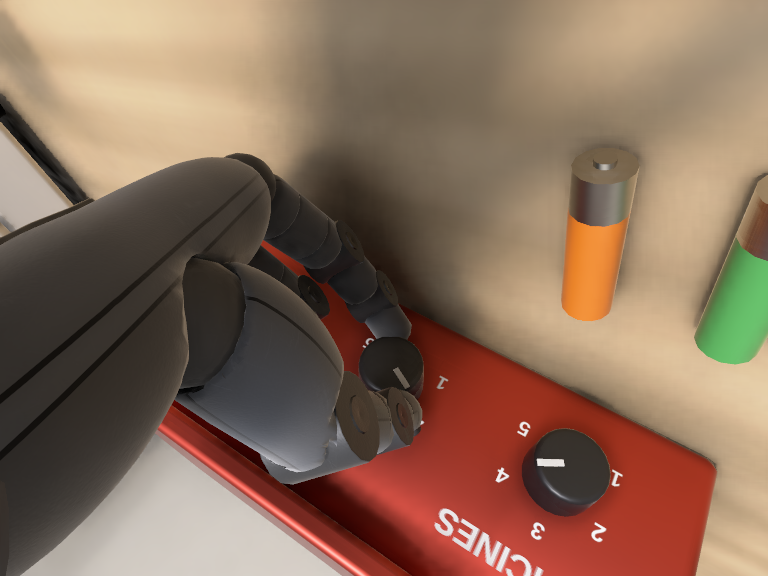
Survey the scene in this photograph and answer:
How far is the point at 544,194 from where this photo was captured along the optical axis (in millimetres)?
130

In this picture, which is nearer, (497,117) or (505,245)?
(497,117)

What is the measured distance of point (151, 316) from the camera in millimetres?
70

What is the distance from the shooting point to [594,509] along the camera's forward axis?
0.16 metres

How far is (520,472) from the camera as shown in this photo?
6.74 inches

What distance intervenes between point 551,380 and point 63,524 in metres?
0.17

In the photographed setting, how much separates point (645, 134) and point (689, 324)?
0.201 feet

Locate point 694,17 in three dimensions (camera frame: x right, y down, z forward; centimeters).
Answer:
(5.5, -4.8, 8.5)

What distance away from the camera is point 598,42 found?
0.10 m

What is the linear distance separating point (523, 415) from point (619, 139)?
0.369 feet

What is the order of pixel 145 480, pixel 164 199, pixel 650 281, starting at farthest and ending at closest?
pixel 145 480
pixel 650 281
pixel 164 199

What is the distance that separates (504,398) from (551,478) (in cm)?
3.9

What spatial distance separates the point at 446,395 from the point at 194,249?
0.13 m

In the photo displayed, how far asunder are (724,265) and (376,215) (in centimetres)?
10.9

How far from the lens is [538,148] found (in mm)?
121

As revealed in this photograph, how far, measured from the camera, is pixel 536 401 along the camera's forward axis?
187mm

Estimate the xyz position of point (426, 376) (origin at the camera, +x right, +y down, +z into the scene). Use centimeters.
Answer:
(1.7, 3.6, 19.4)

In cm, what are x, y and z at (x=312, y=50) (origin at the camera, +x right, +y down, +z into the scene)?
(-2.1, -6.9, 13.8)

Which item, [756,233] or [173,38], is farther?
[173,38]

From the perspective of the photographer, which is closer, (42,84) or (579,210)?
(579,210)

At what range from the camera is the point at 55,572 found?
1.515ft

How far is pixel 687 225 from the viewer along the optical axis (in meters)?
0.11

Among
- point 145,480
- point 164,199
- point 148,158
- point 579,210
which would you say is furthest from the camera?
point 145,480
